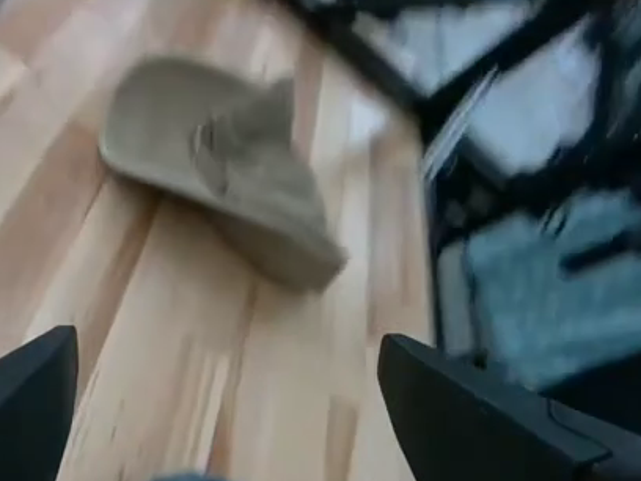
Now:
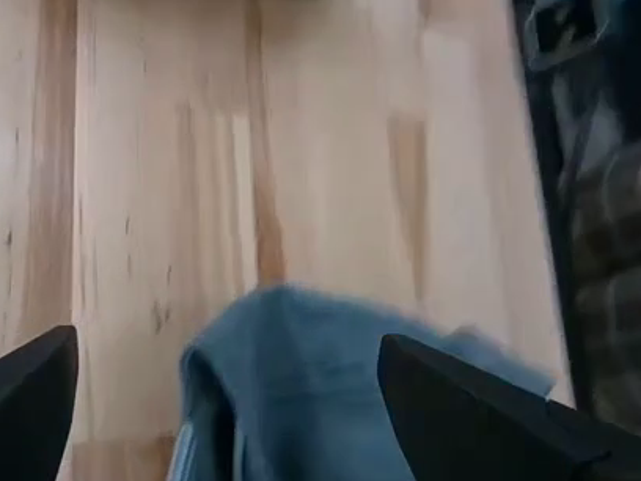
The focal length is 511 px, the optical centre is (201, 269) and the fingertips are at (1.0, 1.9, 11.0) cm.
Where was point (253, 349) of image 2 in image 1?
out of view
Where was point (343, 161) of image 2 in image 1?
[290, 416]
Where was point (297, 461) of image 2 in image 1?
out of view
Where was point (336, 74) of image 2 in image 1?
[299, 354]
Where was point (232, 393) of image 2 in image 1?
out of view
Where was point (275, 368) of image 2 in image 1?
out of view
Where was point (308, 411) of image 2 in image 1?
out of view
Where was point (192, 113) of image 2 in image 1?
[192, 343]
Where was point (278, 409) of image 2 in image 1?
out of view
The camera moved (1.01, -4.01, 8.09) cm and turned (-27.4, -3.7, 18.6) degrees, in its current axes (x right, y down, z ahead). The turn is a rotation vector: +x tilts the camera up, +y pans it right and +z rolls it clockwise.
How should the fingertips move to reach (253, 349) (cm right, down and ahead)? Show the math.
Same point in image 1: out of view, so can't triangulate
Estimated depth ≈ 19.9 cm
Right of the camera = (x - centre x) * depth / focal length = (253 - 201) * 19.9 / 511 = 2.0 cm
Down from the camera = (y - centre y) * depth / focal length = (349 - 269) * 19.9 / 511 = 3.1 cm
From the fingertips = (right, down, depth) - fingertips = (2.0, 3.1, 19.9) - (1.0, 1.9, 11.0) = (1.0, 1.2, 8.9) cm
Would the fingertips close on that exact spot? no
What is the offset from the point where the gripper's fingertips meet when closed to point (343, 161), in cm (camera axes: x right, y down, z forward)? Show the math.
Same point in image 1: (290, 416)
Lens distortion: small
Corrected for the turn = (290, 416) rotated by (27.4, 3.7, -18.6) degrees = (326, 129)
Shift in y = 129 - 161 = -32 px
Pixels from centre = 129 - 269 = -140 px
Depth = (focal length * move down - pixels from centre * move ahead) / shift = (511 * (-4.01) - (-140) * 8.09) / (-32) = (-2049.11 - (-1132.6)) / (-32) = -916.51 / (-32) = 28.6 cm
Right of the camera = (x - centre x) * depth / focal length = (343 - 201) * 28.6 / 511 = 7.9 cm
Down from the camera = (y - centre y) * depth / focal length = (161 - 269) * 28.6 / 511 = -6.0 cm
From the fingertips = (right, down, depth) - fingertips = (7.9, -6.0, 28.6) - (1.0, 1.9, 11.0) = (6.9, -7.9, 17.6) cm
Would the fingertips close on that exact spot? no
